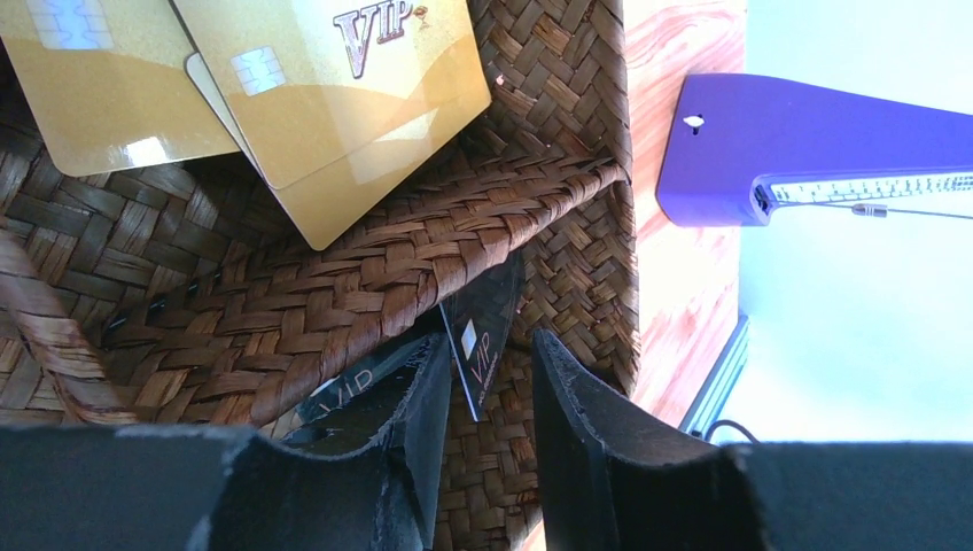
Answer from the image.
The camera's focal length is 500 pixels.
Input: Please report the left/right offset of the brown woven tray at (160, 264) from the gripper.
Output: Left 3.5 in
Input: Give the depth of the purple metronome relative to the camera.
Output: About 13.3 in
Input: side-to-side offset of the purple metronome from fingertips
Output: Right 7.8 in
